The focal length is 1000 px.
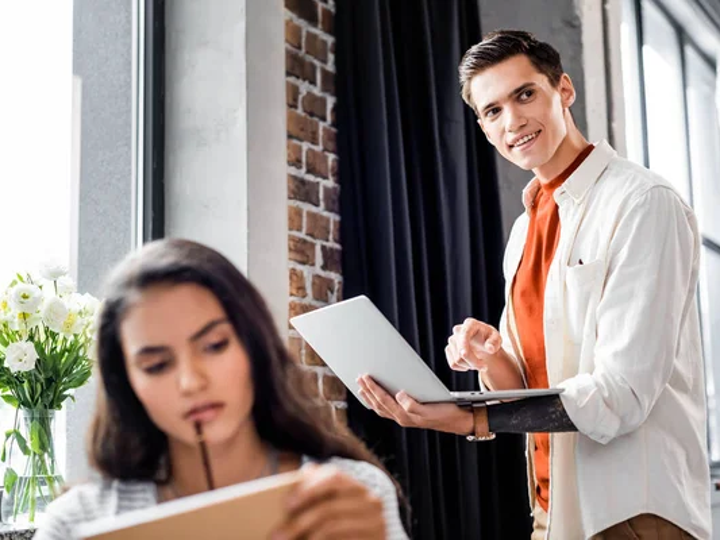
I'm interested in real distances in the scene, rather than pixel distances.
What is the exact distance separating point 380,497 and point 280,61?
1751mm

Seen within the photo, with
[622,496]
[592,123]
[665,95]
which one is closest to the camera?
[622,496]

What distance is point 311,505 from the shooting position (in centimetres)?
77

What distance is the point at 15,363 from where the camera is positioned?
1.80m

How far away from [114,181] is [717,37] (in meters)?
3.84

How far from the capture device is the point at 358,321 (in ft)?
5.29

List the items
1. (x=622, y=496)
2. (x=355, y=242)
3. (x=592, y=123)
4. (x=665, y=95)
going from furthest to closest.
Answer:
(x=665, y=95)
(x=592, y=123)
(x=355, y=242)
(x=622, y=496)

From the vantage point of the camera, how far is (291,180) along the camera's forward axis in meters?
2.47

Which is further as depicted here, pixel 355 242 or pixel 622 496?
pixel 355 242

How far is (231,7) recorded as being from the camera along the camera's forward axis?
241 centimetres

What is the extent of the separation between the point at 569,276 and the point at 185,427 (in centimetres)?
114

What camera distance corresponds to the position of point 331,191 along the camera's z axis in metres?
2.62

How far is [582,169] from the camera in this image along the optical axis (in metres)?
1.96

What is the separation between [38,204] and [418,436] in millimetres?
1066

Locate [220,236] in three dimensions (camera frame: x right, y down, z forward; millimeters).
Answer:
(-327, -78, 2345)

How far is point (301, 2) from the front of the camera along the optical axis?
2594mm

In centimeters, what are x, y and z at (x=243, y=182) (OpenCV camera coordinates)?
(-27, -20, 232)

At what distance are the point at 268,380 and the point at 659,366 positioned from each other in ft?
3.29

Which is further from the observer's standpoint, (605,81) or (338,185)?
(605,81)

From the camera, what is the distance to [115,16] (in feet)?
8.21

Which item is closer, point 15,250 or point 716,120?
point 15,250

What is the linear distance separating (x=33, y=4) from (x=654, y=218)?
1.46 m

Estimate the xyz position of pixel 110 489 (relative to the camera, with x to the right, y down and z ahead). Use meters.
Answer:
(-0.23, 0.20, 0.91)
